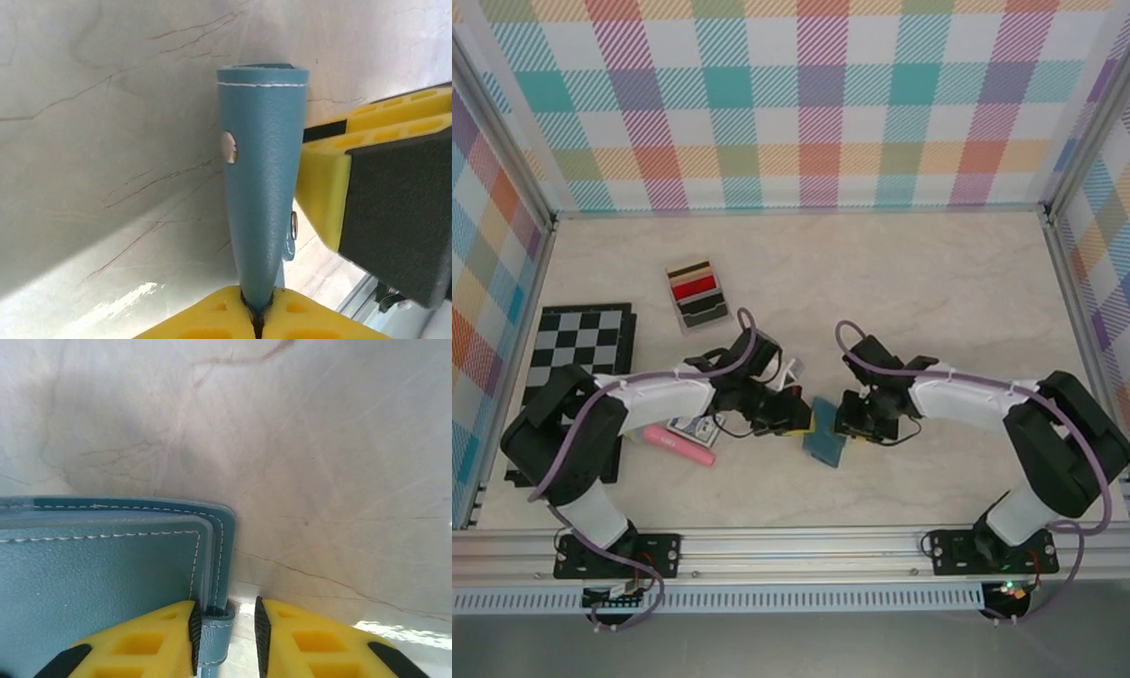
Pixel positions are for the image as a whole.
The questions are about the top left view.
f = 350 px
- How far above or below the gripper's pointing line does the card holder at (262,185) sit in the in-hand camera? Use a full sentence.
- The up/down offset of the card holder at (262,185) from the tool axis, in the gripper frame, is 4.0 cm up.
